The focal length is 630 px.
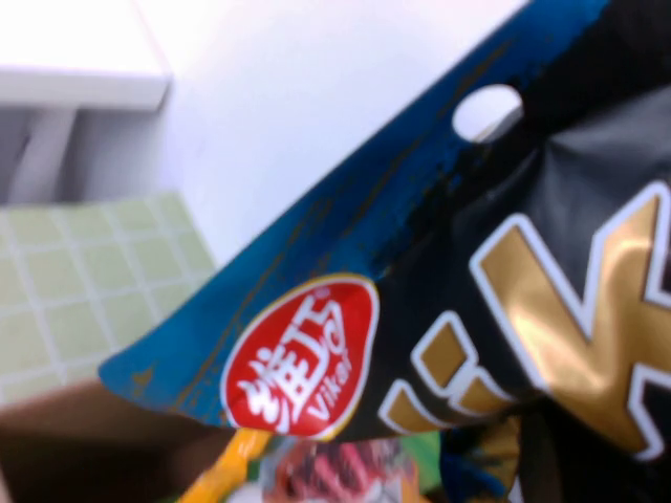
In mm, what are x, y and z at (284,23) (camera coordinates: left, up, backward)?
(36, 177, -468)

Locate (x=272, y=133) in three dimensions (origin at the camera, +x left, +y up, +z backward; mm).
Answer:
(49, 106, -510)

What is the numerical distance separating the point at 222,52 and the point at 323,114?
127mm

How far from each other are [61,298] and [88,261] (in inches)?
1.53

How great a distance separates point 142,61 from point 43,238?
20.5cm

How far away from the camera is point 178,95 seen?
1.930 feet

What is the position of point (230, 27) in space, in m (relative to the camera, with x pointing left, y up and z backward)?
(0.083, 0.191, -0.515)

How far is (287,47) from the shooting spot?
0.473 meters

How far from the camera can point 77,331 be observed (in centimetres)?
44.6

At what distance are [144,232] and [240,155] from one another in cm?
10.3

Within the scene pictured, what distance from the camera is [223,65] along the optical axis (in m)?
0.533

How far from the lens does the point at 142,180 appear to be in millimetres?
623

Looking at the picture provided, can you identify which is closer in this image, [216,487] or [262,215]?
[216,487]

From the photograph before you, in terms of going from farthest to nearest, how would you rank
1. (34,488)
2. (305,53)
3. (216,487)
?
1. (305,53)
2. (34,488)
3. (216,487)

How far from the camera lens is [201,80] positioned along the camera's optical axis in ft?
1.830

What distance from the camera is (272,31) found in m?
0.481

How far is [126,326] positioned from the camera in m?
0.466

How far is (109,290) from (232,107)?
0.601 ft

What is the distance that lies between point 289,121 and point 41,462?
0.290m

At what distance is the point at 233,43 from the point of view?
20.35 inches

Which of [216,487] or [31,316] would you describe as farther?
[31,316]

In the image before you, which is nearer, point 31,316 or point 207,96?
point 31,316

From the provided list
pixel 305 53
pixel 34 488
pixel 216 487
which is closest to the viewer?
pixel 216 487
